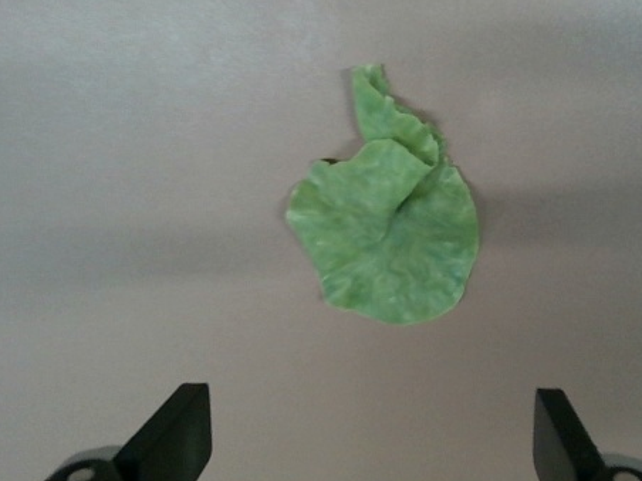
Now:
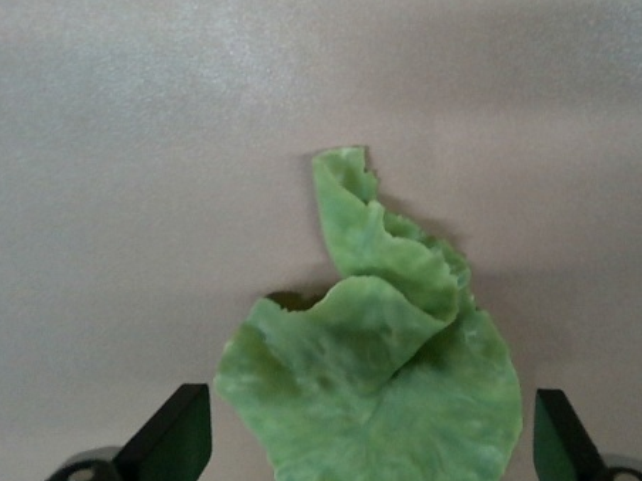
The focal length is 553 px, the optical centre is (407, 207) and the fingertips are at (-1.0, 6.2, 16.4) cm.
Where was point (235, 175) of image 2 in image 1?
[299, 82]
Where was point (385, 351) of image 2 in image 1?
[393, 188]
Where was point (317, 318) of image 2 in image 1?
[352, 167]
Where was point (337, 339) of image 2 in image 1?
[364, 182]
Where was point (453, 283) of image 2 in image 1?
[435, 146]
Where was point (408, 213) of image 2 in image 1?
[407, 105]
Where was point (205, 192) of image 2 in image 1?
[281, 93]
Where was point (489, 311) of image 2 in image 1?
[457, 167]
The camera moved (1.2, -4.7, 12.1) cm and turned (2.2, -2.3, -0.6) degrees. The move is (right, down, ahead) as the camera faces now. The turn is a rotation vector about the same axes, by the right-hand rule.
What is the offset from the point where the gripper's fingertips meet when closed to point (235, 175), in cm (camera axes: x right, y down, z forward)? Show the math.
In image 1: (299, 82)
Lens distortion: small
Corrected for the turn = (299, 82) rotated by (-2.2, 2.3, 0.6) degrees = (324, 104)
Parallax in x = 324 − 235 = 89 px
Pixels from centre = 324 − 407 = -83 px
Depth = (focal length × move right − pixels from centre × move ahead) / parallax = (553 × 1.2 − (-83) × 12.1) / 89 = (663.6 − (-1004.3)) / 89 = 1667.9 / 89 = 18.7 cm
Right of the camera = (x − centre x) × depth / focal length = (235 − 407) × 18.7 / 553 = -5.8 cm
Down from the camera = (y − centre y) × depth / focal length = (175 − 207) × 18.7 / 553 = -1.1 cm
From the fingertips = (right, down, depth) − fingertips = (-5.8, -1.1, 18.7) − (-1.0, 6.2, 16.4) = (-4.8, -7.3, 2.3) cm
Between the fingers? no
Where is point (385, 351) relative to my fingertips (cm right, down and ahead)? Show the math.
In image 1: (393, 188)
Lens distortion: small
Corrected for the turn = (393, 188) rotated by (-2.2, 2.3, 0.6) degrees = (415, 209)
Parallax in y = 209 − 351 = -142 px
Pixels from centre = 209 − 207 = 2 px
Depth = (focal length × move down − pixels from centre × move ahead) / parallax = (553 × (-4.7) − 2 × 12.1) / (-142) = (-2599.1 − 24.2) / (-142) = -2623.3 / (-142) = 18.5 cm
Right of the camera = (x − centre x) × depth / focal length = (385 − 407) × 18.5 / 553 = -0.7 cm
Down from the camera = (y − centre y) × depth / focal length = (351 − 207) × 18.5 / 553 = 4.8 cm
From the fingertips = (right, down, depth) − fingertips = (-0.7, 4.8, 18.5) − (-1.0, 6.2, 16.4) = (0.3, -1.4, 2.1) cm
Between the fingers? no
